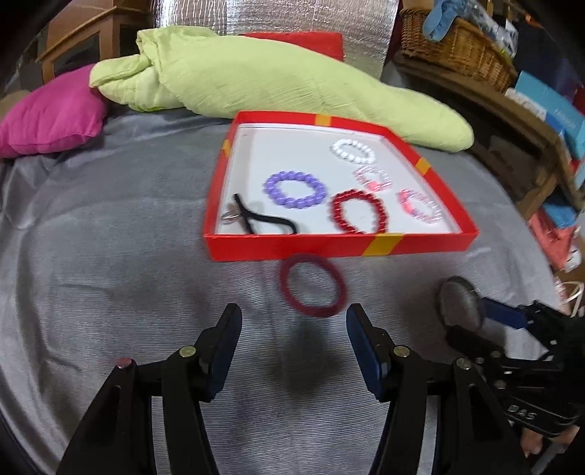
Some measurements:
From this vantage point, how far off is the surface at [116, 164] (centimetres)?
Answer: 25.6 centimetres
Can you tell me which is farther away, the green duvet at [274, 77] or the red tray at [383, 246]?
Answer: the green duvet
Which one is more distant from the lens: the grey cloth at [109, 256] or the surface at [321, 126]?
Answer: the surface at [321, 126]
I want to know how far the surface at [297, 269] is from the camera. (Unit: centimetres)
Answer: 16.7 centimetres
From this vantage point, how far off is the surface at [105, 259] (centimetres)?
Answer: 15.1 centimetres
